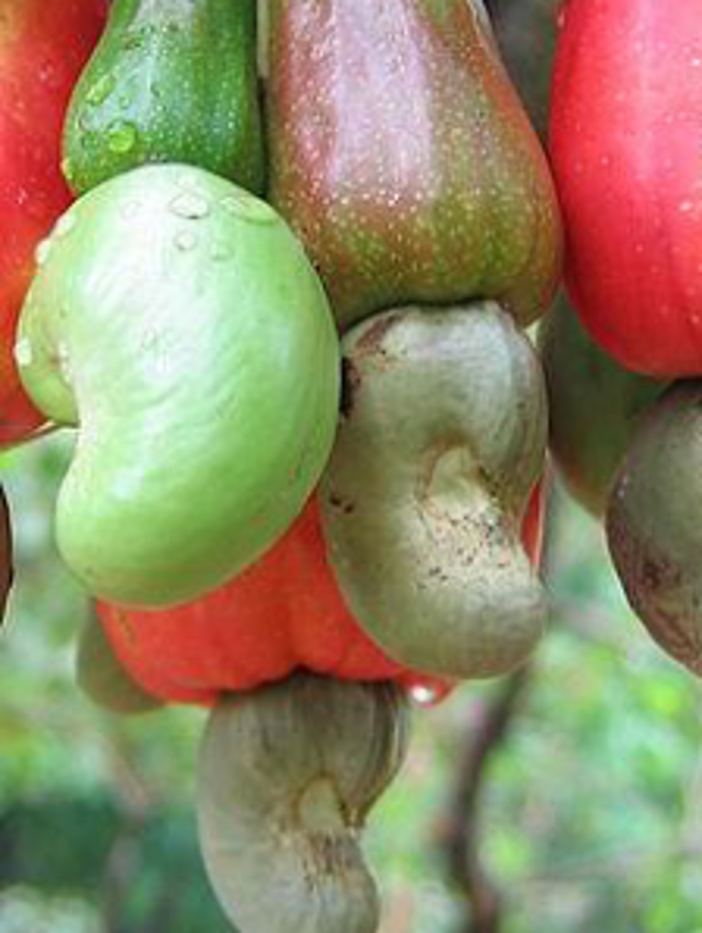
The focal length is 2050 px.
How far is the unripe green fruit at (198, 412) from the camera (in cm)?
18.8
